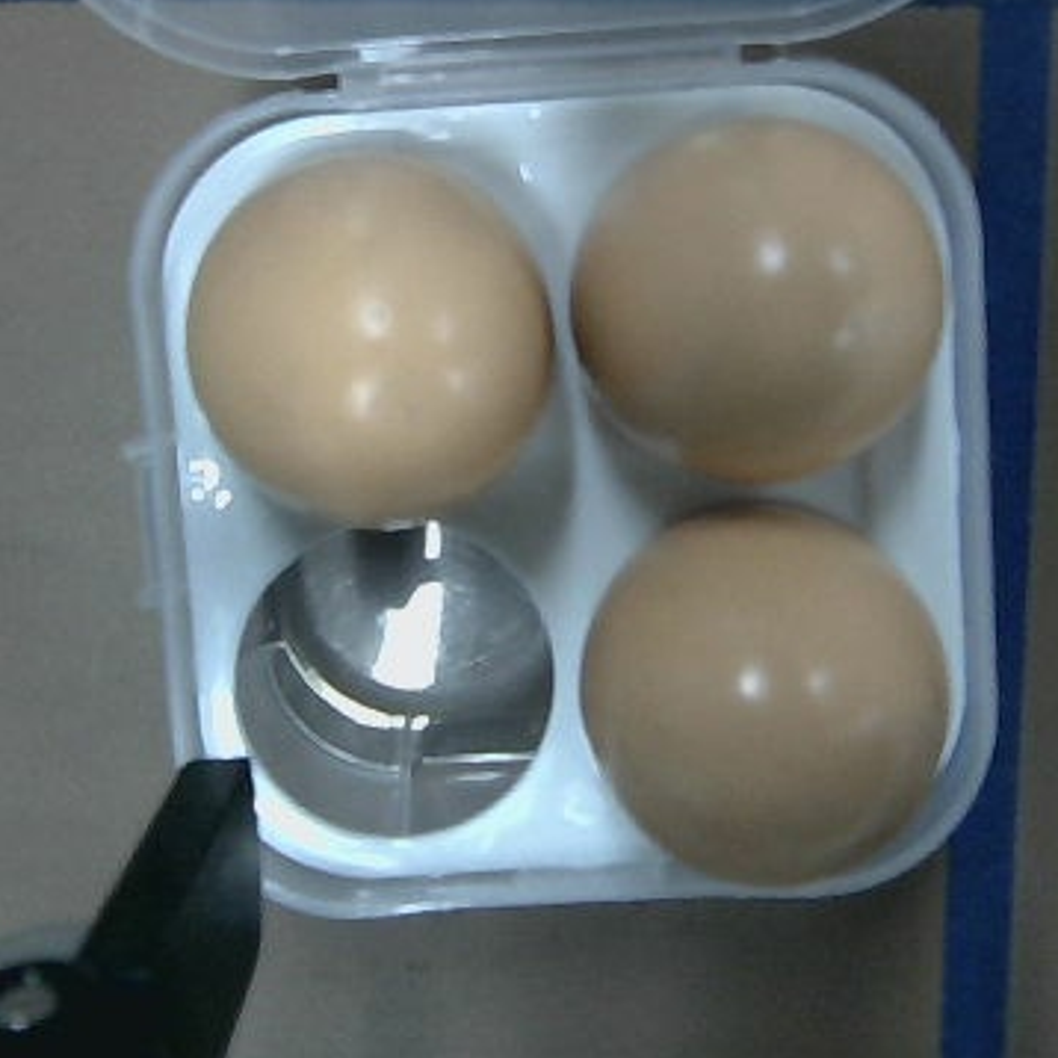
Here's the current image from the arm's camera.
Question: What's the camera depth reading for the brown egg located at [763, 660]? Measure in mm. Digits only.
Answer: 144

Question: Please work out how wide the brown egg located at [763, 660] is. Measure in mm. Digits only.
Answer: 41

